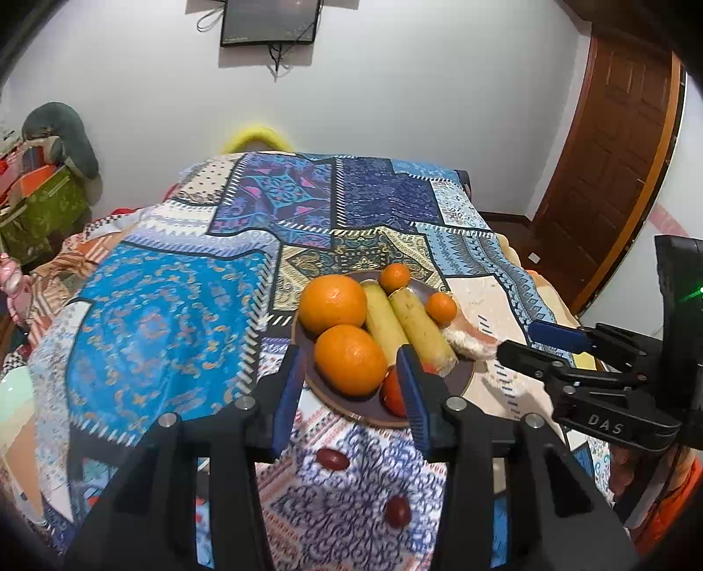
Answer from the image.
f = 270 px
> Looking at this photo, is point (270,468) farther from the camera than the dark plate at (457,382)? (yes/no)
No
